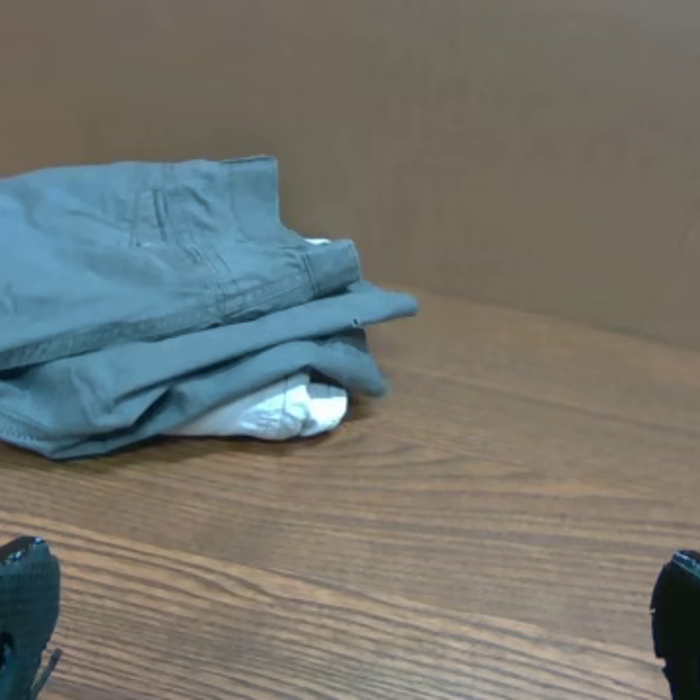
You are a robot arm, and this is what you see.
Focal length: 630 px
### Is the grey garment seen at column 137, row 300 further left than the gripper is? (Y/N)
Y

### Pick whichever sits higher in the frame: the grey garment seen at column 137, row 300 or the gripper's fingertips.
the grey garment seen at column 137, row 300

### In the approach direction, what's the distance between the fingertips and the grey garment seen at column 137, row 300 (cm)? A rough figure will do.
27

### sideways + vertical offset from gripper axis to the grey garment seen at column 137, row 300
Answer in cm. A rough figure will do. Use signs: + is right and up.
(-13, -6)

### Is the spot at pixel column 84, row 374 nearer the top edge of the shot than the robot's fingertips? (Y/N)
Y

